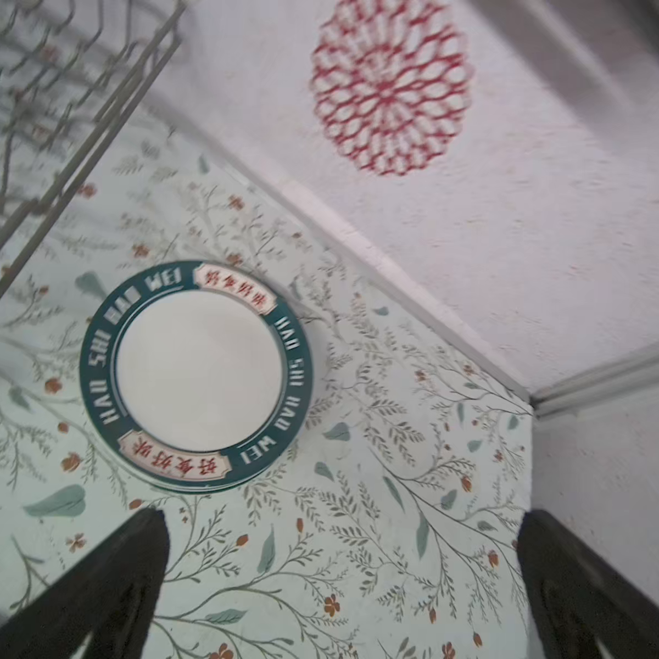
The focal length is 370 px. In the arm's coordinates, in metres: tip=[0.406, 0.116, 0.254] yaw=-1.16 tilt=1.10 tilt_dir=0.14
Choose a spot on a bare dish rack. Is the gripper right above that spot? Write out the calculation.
Bare dish rack: pixel (50, 179)
Where the gripper would land: (190, 560)
Gap right in the picture ≈ -0.183 m
Gap up in the picture ≈ 0.283 m
Picture right, in the arm's axes = (cos(yaw), sin(yaw)) = (cos(-1.16), sin(-1.16)) = (0.399, -0.917)
Picture up, in the arm's axes = (-sin(yaw), cos(yaw)) = (0.917, 0.399)
Move = gap right * picture right + gap up * picture up = -0.183 * (0.399, -0.917) + 0.283 * (0.917, 0.399) = (0.186, 0.281) m
New position = tip + move = (0.406, 0.116) + (0.186, 0.281) = (0.592, 0.397) m
Distance to move = sqrt(0.186^2 + 0.281^2) = 0.337 m
Lined up (within 0.02 m)? 0.337 >= 0.02, so no
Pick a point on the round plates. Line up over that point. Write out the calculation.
Round plates: pixel (198, 372)
Where the gripper would land: (190, 560)
Gap right in the picture ≈ -0.022 m, after correcting for the viewing angle (in raw pixels, the point is right of the landing spot)
Gap up in the picture ≈ 0.135 m
Picture right, in the arm's axes = (cos(yaw), sin(yaw)) = (cos(-1.16), sin(-1.16)) = (0.399, -0.917)
Picture up, in the arm's axes = (-sin(yaw), cos(yaw)) = (0.917, 0.399)
Move = gap right * picture right + gap up * picture up = -0.022 * (0.399, -0.917) + 0.135 * (0.917, 0.399) = (0.115, 0.074) m
New position = tip + move = (0.406, 0.116) + (0.115, 0.074) = (0.521, 0.190) m
Distance to move = sqrt(0.115^2 + 0.074^2) = 0.137 m
Already lined up (within 0.02 m)? 0.137 >= 0.02, so no
